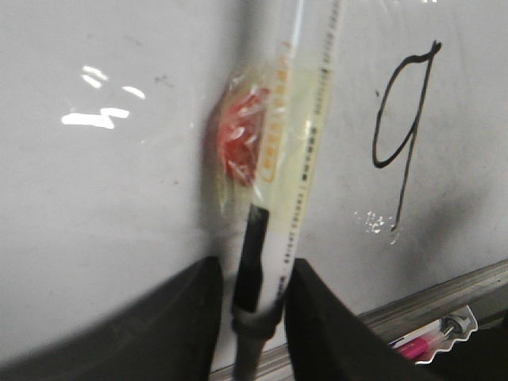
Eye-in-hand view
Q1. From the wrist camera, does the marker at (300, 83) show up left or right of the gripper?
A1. right

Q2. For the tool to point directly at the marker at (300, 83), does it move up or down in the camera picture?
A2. up

